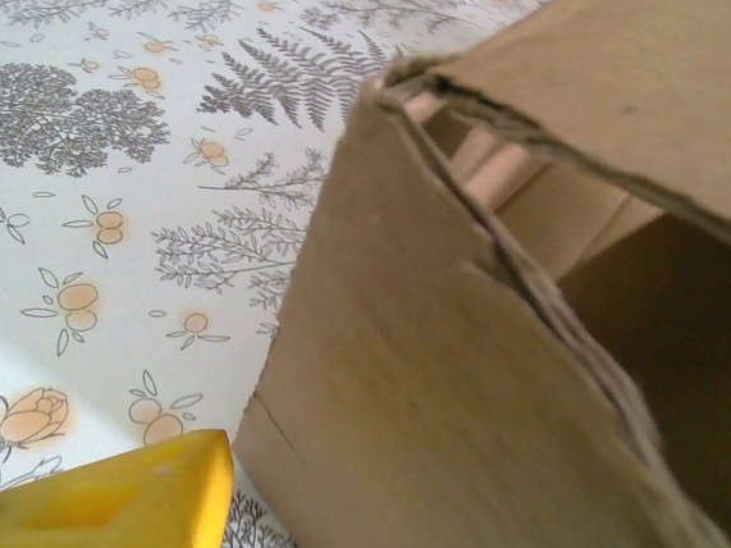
### What's the camera's distance to the spot at pixel <336, 126>? I need it in centimetres. Leave out the unit.
28

### Would you say the spot at pixel <263, 502> is behind the spot at pixel <196, 217>, depth-wise, from the camera's view? True or false?
false

### Say which is nearer to the lens: the spot at pixel <201, 512> or the spot at pixel <97, 33>.
spot at pixel <201, 512>

### From where this photo was taken, how far away is the spot at pixel <65, 40>? I need it in centimetres. Leave out the unit.
26

### Judge whether the spot at pixel <351, 59> lies more than 18 centimetres away from the camera. True or false?
true

